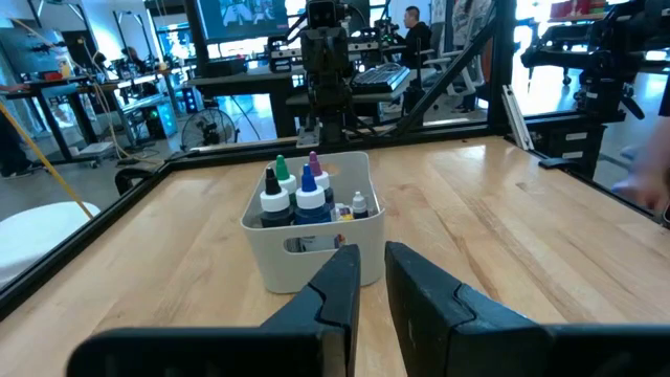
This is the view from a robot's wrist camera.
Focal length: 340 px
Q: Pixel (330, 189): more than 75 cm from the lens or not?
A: no
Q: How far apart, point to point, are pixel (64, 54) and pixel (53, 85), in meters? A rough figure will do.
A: approx 0.32 m
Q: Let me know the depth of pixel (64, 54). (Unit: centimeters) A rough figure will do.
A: Approximately 337 cm.
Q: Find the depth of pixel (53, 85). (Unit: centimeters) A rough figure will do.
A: 339 cm or so.
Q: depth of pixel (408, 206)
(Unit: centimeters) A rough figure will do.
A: Roughly 49 cm.
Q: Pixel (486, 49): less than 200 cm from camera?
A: yes
